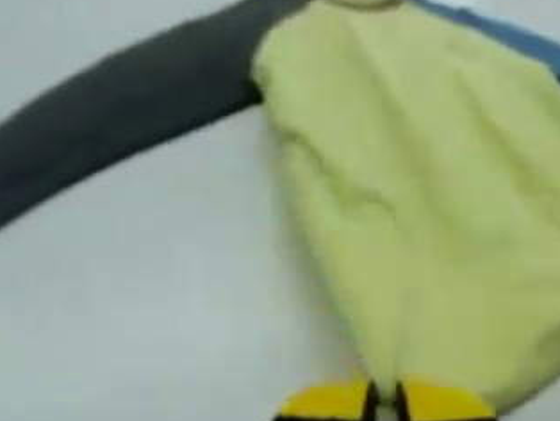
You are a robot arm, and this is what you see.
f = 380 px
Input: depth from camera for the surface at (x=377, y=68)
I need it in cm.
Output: I'd estimate 24.8cm.
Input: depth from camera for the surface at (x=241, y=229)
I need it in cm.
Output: I'd estimate 18.6cm.
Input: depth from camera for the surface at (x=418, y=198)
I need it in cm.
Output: I'd estimate 18.0cm.
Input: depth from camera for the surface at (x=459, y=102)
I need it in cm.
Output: I'd estimate 23.8cm.
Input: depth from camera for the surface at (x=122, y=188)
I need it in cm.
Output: I'd estimate 19.8cm.
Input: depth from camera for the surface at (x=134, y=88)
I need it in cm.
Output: I'd estimate 24.8cm.
